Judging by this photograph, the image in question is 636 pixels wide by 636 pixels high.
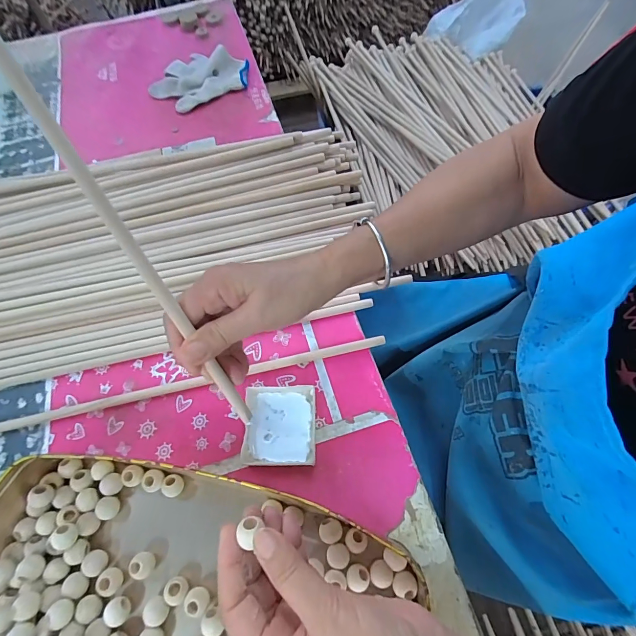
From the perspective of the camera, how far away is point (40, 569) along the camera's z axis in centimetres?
29.8

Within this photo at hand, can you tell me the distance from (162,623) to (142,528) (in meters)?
0.074

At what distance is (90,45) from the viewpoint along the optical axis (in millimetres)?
685

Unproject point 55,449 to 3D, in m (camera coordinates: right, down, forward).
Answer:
(-0.269, 0.135, 0.369)

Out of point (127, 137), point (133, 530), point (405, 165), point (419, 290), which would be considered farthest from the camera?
point (405, 165)

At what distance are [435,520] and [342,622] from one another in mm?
157

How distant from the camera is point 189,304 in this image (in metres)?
0.268

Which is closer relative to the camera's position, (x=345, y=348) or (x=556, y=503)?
(x=556, y=503)

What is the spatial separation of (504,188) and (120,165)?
0.478 meters

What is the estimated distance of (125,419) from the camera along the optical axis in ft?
1.247

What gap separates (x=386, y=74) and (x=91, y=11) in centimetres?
145.4

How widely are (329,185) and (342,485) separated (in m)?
0.360

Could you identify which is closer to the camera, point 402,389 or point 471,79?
point 402,389

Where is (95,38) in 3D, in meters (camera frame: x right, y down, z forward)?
(-0.428, -0.536, 0.691)

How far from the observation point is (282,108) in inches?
56.81

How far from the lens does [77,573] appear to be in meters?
0.302

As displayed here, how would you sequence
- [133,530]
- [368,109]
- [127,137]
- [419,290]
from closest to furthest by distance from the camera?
[133,530]
[419,290]
[127,137]
[368,109]

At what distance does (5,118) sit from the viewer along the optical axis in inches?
24.17

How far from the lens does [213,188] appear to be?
466 mm

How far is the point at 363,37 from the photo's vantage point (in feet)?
4.623

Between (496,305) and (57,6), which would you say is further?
(57,6)

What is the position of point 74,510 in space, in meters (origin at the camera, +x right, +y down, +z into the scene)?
(-0.219, 0.173, 0.324)

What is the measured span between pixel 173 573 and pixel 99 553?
0.068 m
